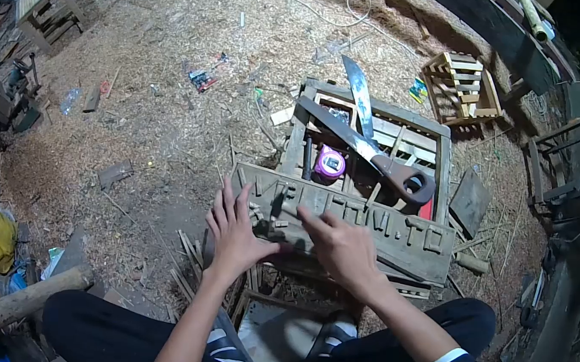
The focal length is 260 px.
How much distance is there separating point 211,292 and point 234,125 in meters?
0.690

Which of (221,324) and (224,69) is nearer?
(221,324)

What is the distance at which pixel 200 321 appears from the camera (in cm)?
32.8

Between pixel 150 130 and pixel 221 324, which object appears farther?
pixel 150 130

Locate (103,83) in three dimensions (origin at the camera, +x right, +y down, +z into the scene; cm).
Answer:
(-83.7, -44.1, 90.5)

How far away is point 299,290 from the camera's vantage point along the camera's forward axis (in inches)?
32.67

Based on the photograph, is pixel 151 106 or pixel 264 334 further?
pixel 151 106

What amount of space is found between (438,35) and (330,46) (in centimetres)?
63.3

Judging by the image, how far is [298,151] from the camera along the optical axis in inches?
20.88

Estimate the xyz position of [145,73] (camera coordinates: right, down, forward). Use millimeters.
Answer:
(-618, -465, 939)

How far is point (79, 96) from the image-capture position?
87.1cm

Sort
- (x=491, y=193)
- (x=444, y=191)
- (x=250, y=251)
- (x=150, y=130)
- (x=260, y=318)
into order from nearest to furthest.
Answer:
(x=250, y=251) < (x=444, y=191) < (x=260, y=318) < (x=150, y=130) < (x=491, y=193)

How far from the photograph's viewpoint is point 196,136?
2.983 ft

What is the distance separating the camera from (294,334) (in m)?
0.606

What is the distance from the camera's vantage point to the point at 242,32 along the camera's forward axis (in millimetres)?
1017

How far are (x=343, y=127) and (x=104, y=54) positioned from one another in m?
1.220

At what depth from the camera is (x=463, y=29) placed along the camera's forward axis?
3.484ft

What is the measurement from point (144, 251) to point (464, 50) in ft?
5.807

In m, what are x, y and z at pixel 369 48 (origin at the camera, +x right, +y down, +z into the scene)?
(0.380, -0.613, 1.070)

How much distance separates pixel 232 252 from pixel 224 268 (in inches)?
1.31

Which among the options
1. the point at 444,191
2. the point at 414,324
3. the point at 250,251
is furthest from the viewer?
the point at 444,191

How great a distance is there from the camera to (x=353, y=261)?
1.135 ft

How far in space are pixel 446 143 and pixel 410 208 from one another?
8.06 inches
